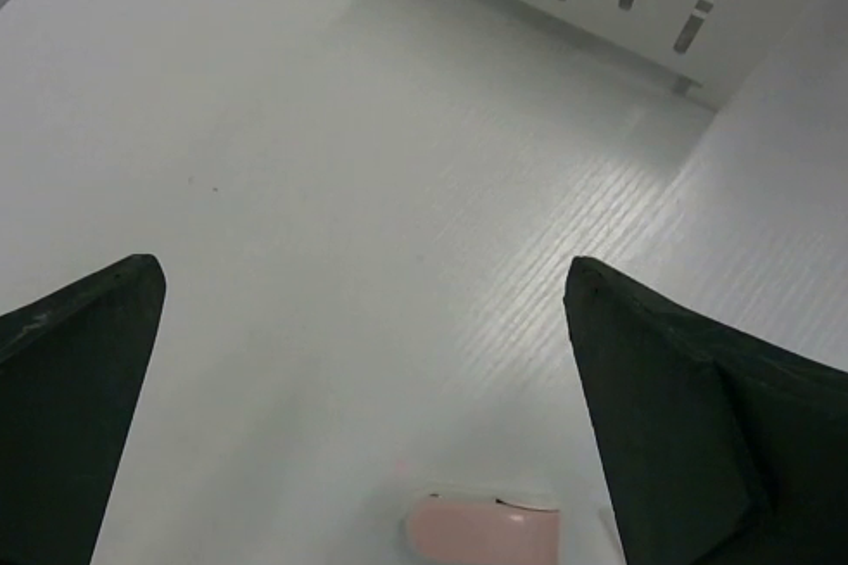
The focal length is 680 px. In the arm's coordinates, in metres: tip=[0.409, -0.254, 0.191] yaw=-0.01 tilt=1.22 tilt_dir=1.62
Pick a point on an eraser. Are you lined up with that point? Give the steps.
Eraser: at (482, 534)
Where the gripper would land, going straight down: (432, 356)
Error right in the image ≈ 0.022 m
Error up in the image ≈ -0.074 m
Image right, in the arm's axes = (cos(yaw), sin(yaw)) = (cos(-0.01), sin(-0.01)) = (1.000, -0.010)
Image up, in the arm's axes = (-sin(yaw), cos(yaw)) = (0.010, 1.000)
Move = error right × image right + error up × image up = 0.022 × (1.000, -0.010) + (-0.074) × (0.010, 1.000) = (0.021, -0.074) m
New position = tip + move = (0.409, -0.254) + (0.021, -0.074) = (0.430, -0.328) m
Distance to move = √(0.021² + (-0.074)²) = 0.077 m
Lined up (within 0.02 m)? 0.077 ≥ 0.02, so no
